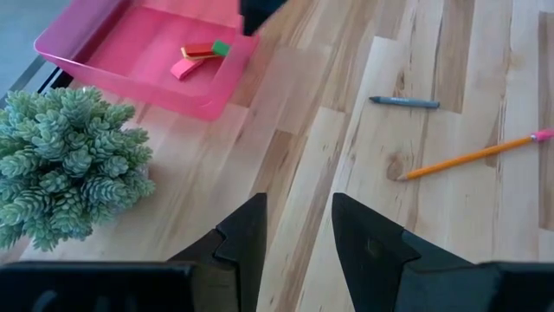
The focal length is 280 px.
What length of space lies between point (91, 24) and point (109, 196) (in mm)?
335

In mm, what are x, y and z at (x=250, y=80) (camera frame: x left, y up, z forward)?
(40, 110, 396)

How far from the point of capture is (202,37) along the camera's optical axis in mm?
434

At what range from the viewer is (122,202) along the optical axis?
252 mm

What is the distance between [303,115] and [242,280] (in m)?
0.320

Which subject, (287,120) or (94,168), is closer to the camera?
(94,168)

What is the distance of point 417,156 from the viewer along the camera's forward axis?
1.101 ft

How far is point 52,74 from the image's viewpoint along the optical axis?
407 mm

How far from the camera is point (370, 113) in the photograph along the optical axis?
0.363 meters

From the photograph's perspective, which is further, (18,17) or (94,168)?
(18,17)

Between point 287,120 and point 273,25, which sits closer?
point 287,120

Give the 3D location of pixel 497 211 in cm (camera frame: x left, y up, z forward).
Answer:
(-24.0, -5.9, 30.4)

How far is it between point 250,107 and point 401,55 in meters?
0.227

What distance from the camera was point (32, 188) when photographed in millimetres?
219

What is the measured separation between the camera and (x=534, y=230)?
295mm

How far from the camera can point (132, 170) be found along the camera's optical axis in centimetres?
26.8

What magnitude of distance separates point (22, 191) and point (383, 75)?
0.407 m

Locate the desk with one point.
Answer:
(432, 216)
